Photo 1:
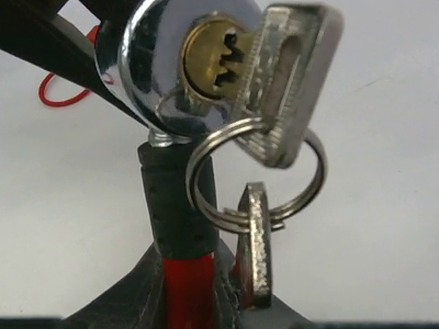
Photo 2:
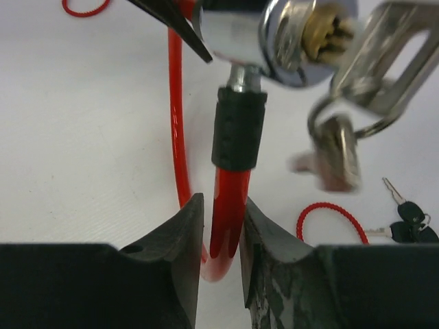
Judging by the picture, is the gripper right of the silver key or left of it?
left
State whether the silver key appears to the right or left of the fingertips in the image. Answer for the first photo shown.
right
